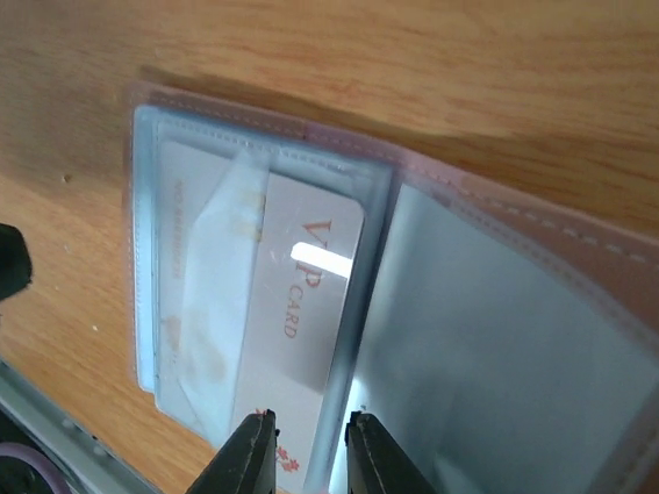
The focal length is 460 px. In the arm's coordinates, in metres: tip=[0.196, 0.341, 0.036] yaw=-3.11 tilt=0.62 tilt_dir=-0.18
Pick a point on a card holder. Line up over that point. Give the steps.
Card holder: at (503, 326)
Spot straight below the gripper: (347, 403)
Error right in the picture ~ 0.031 m
Error up in the picture ~ 0.029 m
Picture right, in the arm's axes = (cos(yaw), sin(yaw)) = (cos(-3.11), sin(-3.11)) = (-1.000, -0.032)
Picture up, in the arm's axes = (-sin(yaw), cos(yaw)) = (0.032, -1.000)
Move = error right * picture right + error up * picture up = 0.031 * (-1.000, -0.032) + 0.029 * (0.032, -1.000) = (-0.030, -0.030) m
Goal = tip + move = (0.196, 0.341) + (-0.030, -0.030) = (0.166, 0.311) m
Distance to move = sqrt((-0.030)**2 + (-0.030)**2) = 0.042 m
Lined up before the move (within 0.02 m)? 0.042 >= 0.02, so no
